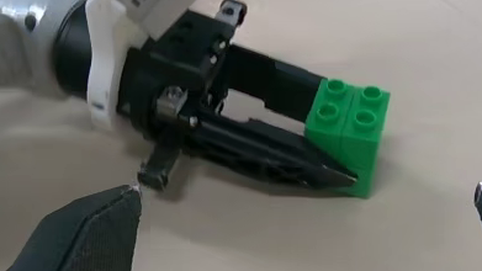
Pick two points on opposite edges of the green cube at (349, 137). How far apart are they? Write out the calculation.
True span: about 3.2 cm
Edge pixels: (305, 128), (378, 144)
Span in pixels = sqrt((378 - 305)^2 + (144 - 128)^2) = 75 px
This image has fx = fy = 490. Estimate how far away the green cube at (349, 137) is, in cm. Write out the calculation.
Depth = focal length * true span / span in pixels = 490 * 3.2 / 75 = 20.9 cm
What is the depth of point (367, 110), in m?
0.210
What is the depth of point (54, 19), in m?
0.207
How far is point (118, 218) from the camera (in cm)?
8.7
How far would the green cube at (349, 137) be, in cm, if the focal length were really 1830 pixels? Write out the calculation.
Depth = focal length * true span / span in pixels = 1830 * 3.2 / 75 = 78.1 cm
